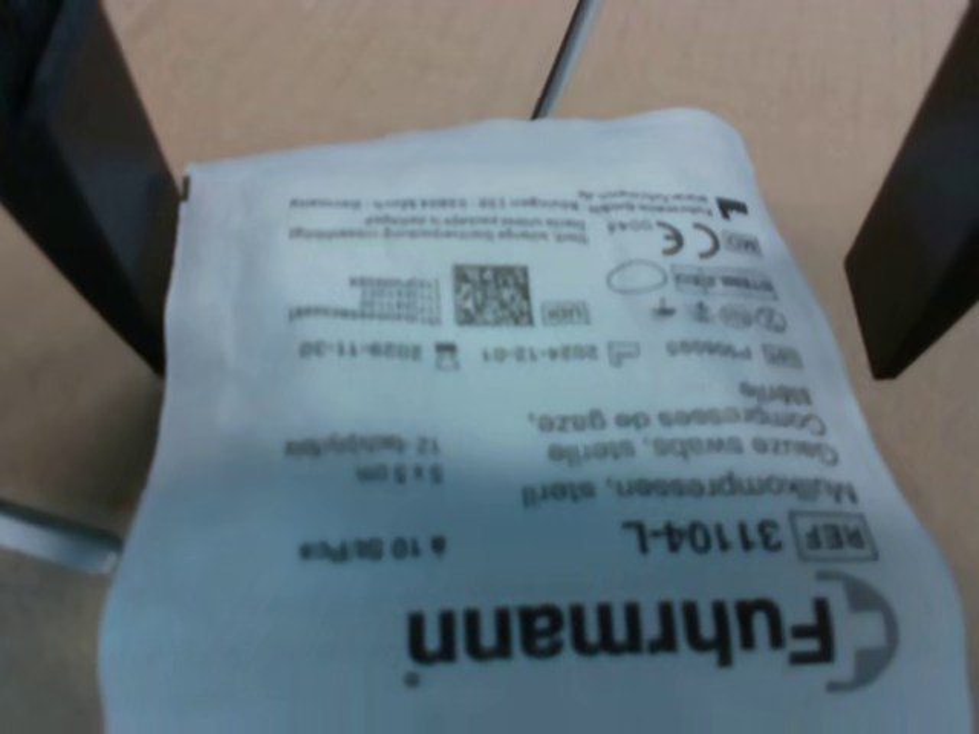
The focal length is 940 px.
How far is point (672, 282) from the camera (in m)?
0.102
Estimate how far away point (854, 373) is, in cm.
13.4
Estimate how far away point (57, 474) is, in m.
0.112
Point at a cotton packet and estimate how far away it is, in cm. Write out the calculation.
Location: (505, 461)
Edges: (162, 422), (865, 422)
Size in pixels = 865 - 162 = 703 px
True size: about 6.9 cm
Distance = focal length * true size / size in pixels = 940 * 6.9 / 703 = 9.2 cm
